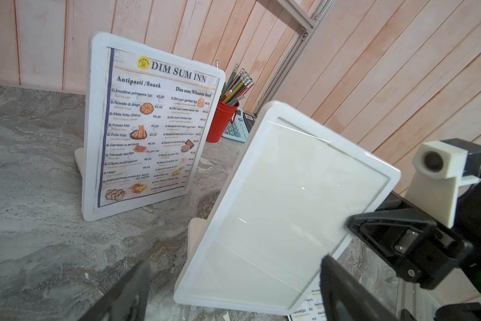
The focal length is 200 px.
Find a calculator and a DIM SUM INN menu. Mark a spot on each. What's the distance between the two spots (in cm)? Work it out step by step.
Calculator: pixel (237, 130), depth ≈ 63.2 cm
DIM SUM INN menu: pixel (158, 95), depth ≈ 24.0 cm
Difference in the image plane ≈ 9.9 cm
Depth difference = 63.2 - 24.0 = 39.2 cm
Distance = sqrt(difference in the image plane^2 + depth difference^2) = sqrt(9.9^2 + 39.2^2) = 40.4 cm
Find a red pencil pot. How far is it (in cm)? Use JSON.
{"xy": [225, 111], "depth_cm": 49.2}
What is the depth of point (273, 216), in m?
0.193
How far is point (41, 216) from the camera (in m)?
0.243
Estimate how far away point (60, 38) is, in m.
0.378
